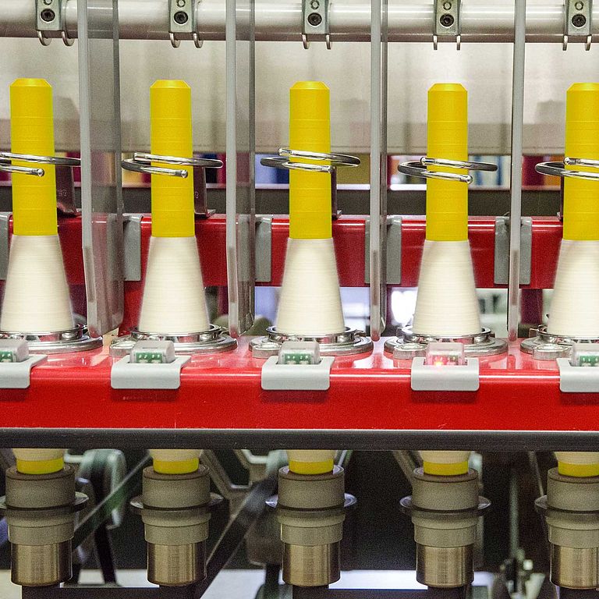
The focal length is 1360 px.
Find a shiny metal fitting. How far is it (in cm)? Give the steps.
Pixel: (420, 344)
Opposite edges: (384, 344), (506, 344)
Span in the image = 506 - 384 = 122 px
Real span: about 6.3 cm
Distance from the camera = focal length * real span / span in the image = 1360 * 6.3 / 122 = 70.2 cm
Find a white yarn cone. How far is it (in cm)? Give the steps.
Pixel: (310, 290)
Opposite edges: (310, 239), (310, 335)
Span in the image = 335 - 239 = 96 px
Real span: about 4.9 cm
Distance from the camera = focal length * real span / span in the image = 1360 * 4.9 / 96 = 69.4 cm
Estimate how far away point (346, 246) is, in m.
0.745
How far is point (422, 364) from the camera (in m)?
0.660
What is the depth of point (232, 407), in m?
0.659
